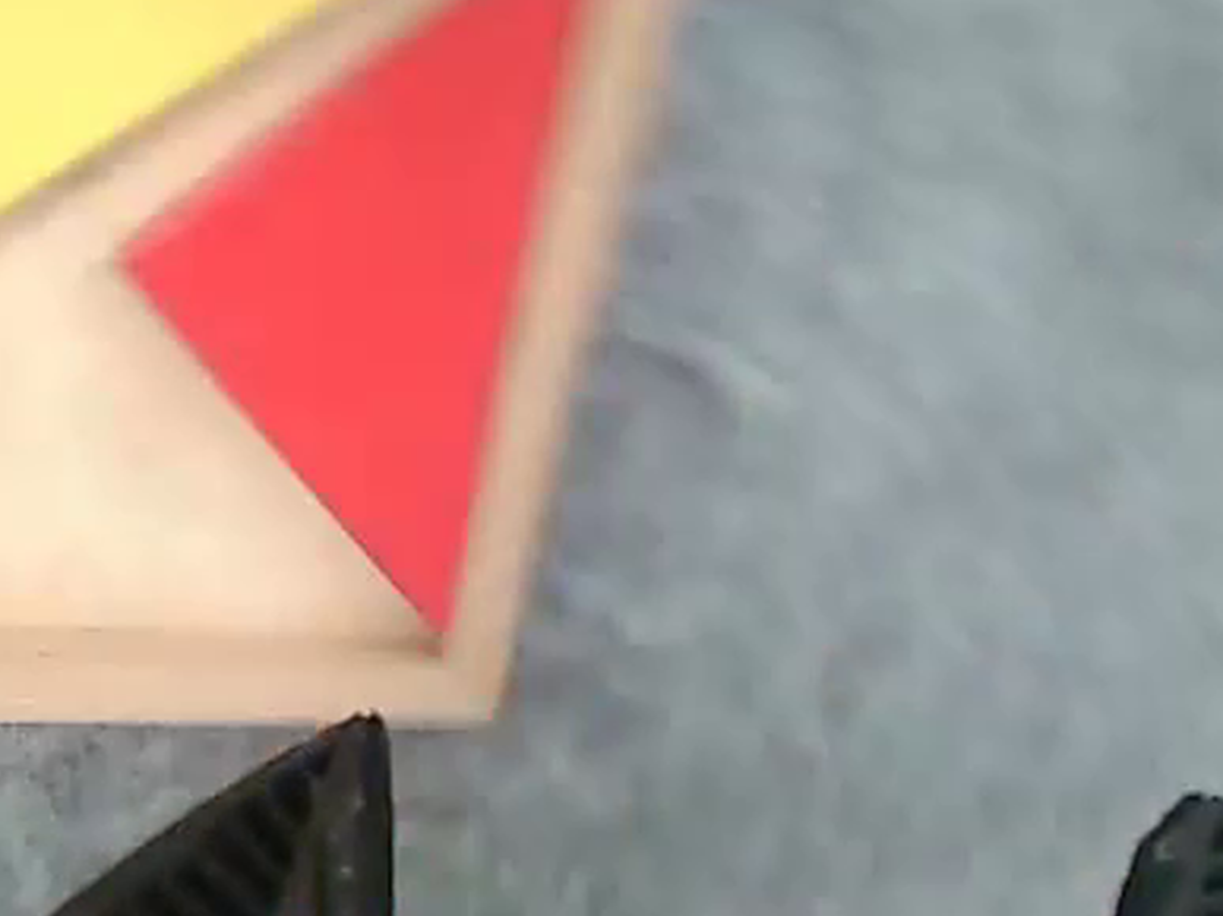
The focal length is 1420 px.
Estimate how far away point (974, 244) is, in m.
0.21
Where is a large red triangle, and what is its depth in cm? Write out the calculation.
Location: (336, 273)
Opposite edges: (192, 193), (519, 263)
Size in pixels = √((519 − 192)² + (263 − 193)²) = 334 px
True size ≈ 4.2 cm
Depth = focal length × true size / size in pixels = 1420 × 4.2 / 334 = 17.9 cm
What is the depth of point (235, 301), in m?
0.18
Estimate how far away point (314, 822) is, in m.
0.11
